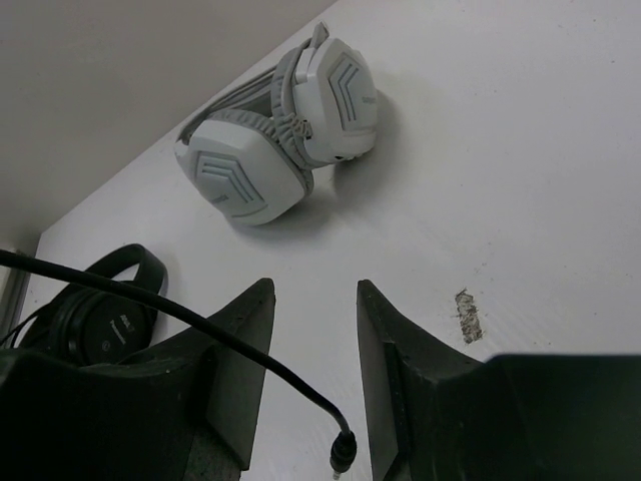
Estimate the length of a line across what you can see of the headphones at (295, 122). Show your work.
True size ≈ 16.4 cm
Opposite edges: (200, 192), (368, 69)
Size in the image = sqrt((368 - 200)^2 + (192 - 69)^2) = 208 px
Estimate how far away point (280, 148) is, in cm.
27.6
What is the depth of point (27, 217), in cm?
59.2
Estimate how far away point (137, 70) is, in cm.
55.2
